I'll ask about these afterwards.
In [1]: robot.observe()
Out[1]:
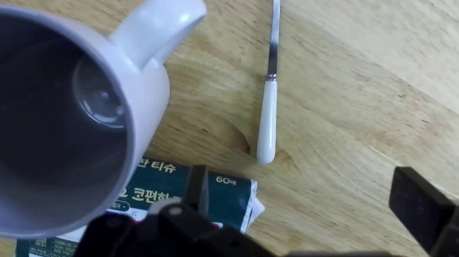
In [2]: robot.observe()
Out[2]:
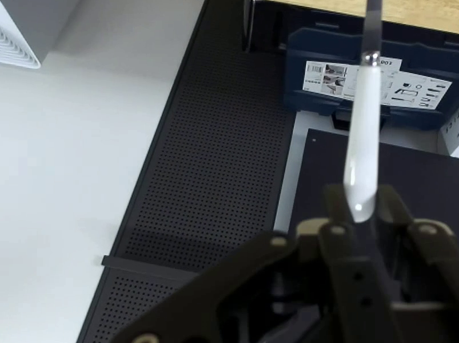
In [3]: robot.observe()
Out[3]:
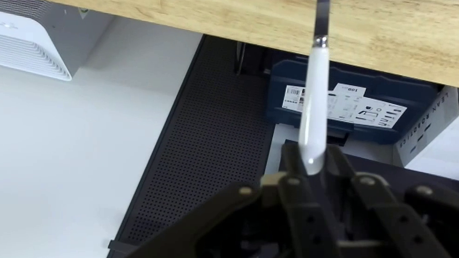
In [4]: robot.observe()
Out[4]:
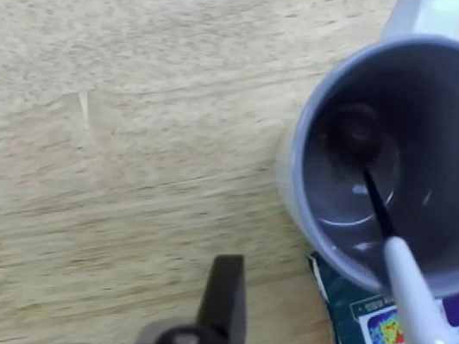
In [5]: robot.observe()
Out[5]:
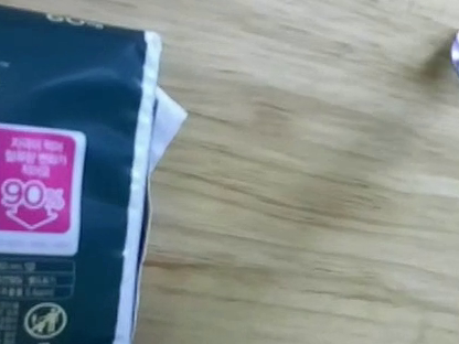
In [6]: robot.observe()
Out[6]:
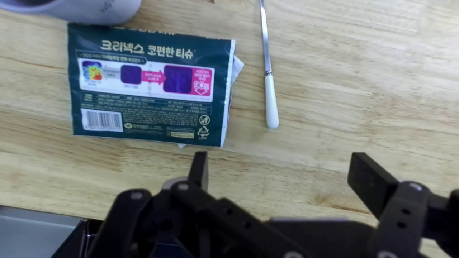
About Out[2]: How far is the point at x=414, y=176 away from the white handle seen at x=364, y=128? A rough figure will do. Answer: Around 79 cm.
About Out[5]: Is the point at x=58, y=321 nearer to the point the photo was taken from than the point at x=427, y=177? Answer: Yes.
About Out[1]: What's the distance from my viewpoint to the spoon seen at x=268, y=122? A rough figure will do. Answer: Around 24 cm.
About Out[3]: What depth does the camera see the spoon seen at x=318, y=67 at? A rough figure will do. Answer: Around 15 cm.
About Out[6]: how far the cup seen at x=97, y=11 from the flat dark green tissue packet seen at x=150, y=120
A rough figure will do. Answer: Around 11 cm.
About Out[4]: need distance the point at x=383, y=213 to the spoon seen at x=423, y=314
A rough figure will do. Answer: Around 11 cm.
